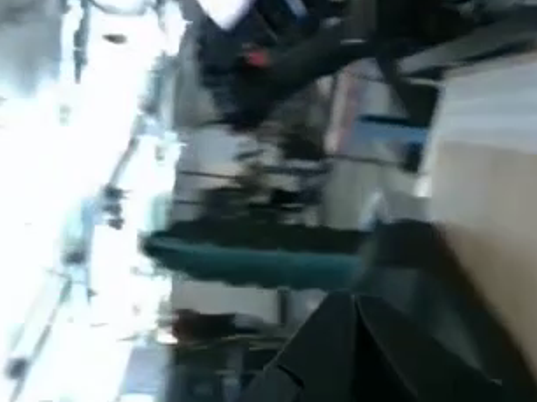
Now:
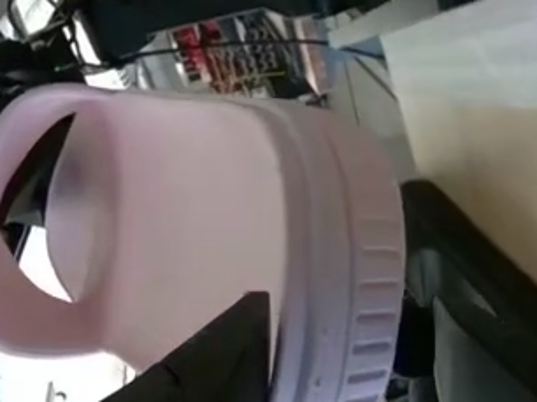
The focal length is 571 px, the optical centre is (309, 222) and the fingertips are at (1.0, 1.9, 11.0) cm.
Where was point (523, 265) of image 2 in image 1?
[500, 310]
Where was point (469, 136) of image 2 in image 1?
[499, 183]
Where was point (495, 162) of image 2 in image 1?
[513, 210]
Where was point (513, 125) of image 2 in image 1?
out of view
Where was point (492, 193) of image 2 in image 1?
[497, 240]
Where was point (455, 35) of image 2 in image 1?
[526, 85]
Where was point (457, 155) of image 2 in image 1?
[476, 209]
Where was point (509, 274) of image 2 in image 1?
[484, 313]
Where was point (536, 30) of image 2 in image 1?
out of view
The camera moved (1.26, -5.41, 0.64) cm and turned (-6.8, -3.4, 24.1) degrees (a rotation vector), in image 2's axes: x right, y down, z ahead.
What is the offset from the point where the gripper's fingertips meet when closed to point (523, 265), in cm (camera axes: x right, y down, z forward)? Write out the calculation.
Same point in image 1: (500, 310)
Lens distortion: small
Corrected for the turn = (500, 310) rotated by (6.8, 3.4, -24.1) degrees = (543, 151)
Shift in y = 151 − 265 = -114 px
Pixels from centre = 151 − 222 = -71 px
Depth = (focal length × move down − pixels from centre × move ahead) ÷ shift = (571 × (-5.41) − (-71) × 0.64) ÷ (-114) = (-3089.11 − (-45.44)) ÷ (-114) = -3043.67 ÷ (-114) = 26.7 cm
Right of the camera = (x − centre x) × depth ÷ focal length = (523 − 309) × 26.7 ÷ 571 = 10.0 cm
Down from the camera = (y − centre y) × depth ÷ focal length = (265 − 222) × 26.7 ÷ 571 = 2.0 cm
From the fingertips = (right, down, depth) − fingertips = (10.0, 2.0, 26.7) − (1.0, 1.9, 11.0) = (9.0, 0.1, 15.7) cm
Between the fingers? no
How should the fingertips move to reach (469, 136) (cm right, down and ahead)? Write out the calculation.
Same point in image 1: (499, 183)
Lens distortion: small
Corrected for the turn = (499, 183) rotated by (6.8, 3.4, -24.1) degrees = (493, 29)
Shift in y = 29 − 136 = -107 px
Pixels from centre = 29 − 222 = -193 px
Depth = (focal length × move down − pixels from centre × move ahead) ÷ shift = (571 × (-5.41) − (-193) × 0.64) ÷ (-107) = (-3089.11 − (-123.52)) ÷ (-107) = -2965.59 ÷ (-107) = 27.7 cm
Right of the camera = (x − centre x) × depth ÷ focal length = (469 − 309) × 27.7 ÷ 571 = 7.8 cm
Down from the camera = (y − centre y) × depth ÷ focal length = (136 − 222) × 27.7 ÷ 571 = -4.2 cm
From the fingertips = (right, down, depth) − fingertips = (7.8, -4.2, 27.7) − (1.0, 1.9, 11.0) = (6.8, -6.1, 16.7) cm
Between the fingers? no
